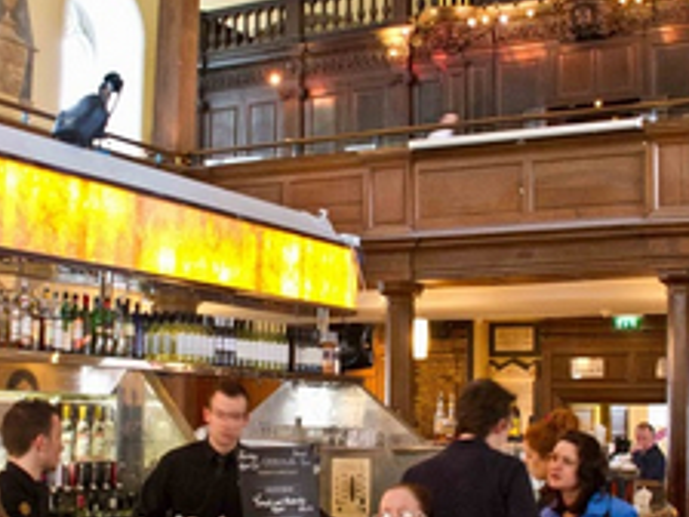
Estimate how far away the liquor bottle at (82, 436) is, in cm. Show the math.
Opposite edges: (84, 403), (80, 462)
Actual size: about 25.5 cm
Apparent size = sqrt((84 - 80)^2 + (462 - 403)^2) = 59 px
Focal length: about 1220 px
Distance from the camera = focal length * actual size / apparent size = 1220 * 25.5 / 59 = 527.3 cm
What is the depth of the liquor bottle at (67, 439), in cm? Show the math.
Opposite edges: (67, 403), (67, 466)
Actual size: about 27.1 cm
Apparent size = 466 - 403 = 63 px
Distance from the camera = focal length * actual size / apparent size = 1220 * 27.1 / 63 = 524.8 cm
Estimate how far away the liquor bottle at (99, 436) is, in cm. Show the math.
Opposite edges: (101, 403), (99, 462)
Actual size: about 25.8 cm
Apparent size = sqrt((101 - 99)^2 + (462 - 403)^2) = 59 px
Distance from the camera = focal length * actual size / apparent size = 1220 * 25.8 / 59 = 533.5 cm
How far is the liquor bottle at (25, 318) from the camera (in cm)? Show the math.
Opposite edges: (25, 279), (25, 348)
Actual size: about 33.3 cm
Apparent size = 348 - 279 = 69 px
Distance from the camera = focal length * actual size / apparent size = 1220 * 33.3 / 69 = 588.8 cm
